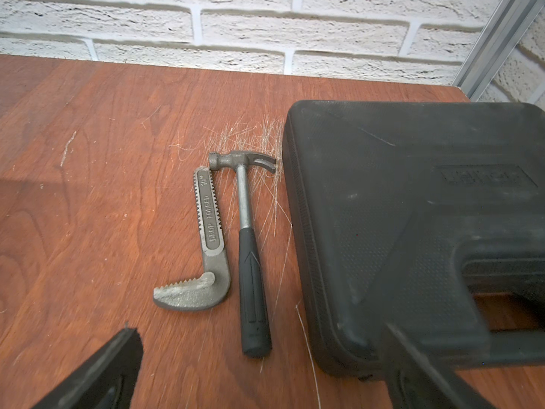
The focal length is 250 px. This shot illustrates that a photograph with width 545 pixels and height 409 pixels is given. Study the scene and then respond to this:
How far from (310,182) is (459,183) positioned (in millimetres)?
99

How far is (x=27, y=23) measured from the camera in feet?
1.181

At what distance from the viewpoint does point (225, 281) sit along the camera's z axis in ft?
0.542

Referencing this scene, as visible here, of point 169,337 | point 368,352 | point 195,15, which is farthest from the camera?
point 195,15

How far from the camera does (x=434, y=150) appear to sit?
0.614 feet

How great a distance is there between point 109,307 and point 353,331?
15.3 cm

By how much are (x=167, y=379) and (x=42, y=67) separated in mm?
451

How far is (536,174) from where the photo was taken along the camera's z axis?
180 mm

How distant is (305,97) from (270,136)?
0.332 feet

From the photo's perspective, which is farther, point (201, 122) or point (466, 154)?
point (201, 122)

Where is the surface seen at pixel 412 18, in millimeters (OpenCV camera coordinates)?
(200, -249, 366)

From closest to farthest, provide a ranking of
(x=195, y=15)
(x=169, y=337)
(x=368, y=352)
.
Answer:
(x=368, y=352)
(x=169, y=337)
(x=195, y=15)

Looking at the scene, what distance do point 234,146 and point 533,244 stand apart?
0.236 meters

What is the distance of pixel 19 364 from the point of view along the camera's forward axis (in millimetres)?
143

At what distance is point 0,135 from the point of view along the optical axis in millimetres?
261

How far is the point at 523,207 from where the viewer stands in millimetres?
160

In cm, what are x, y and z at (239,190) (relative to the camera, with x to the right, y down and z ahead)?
(-2.8, -1.2, 21.1)

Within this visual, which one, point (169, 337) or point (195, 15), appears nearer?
point (169, 337)

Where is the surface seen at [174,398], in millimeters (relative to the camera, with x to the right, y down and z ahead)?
(-54, 99, 139)

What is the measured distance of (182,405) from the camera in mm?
137

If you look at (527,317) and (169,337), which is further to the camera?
(527,317)

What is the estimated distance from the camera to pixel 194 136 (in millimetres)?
276
